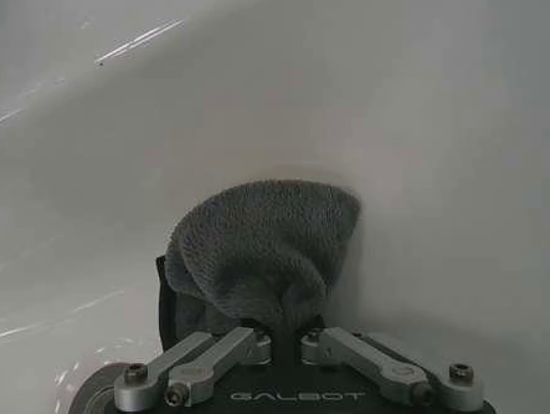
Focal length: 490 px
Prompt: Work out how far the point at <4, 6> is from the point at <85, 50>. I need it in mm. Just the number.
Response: 60

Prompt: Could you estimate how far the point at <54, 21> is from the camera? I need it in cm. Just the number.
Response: 18.1

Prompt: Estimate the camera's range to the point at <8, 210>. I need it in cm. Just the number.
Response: 22.4

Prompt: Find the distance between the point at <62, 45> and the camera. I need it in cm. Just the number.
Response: 17.5

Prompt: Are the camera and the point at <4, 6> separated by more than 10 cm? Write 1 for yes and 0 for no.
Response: 1

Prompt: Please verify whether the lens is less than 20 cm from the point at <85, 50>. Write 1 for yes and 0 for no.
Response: 1

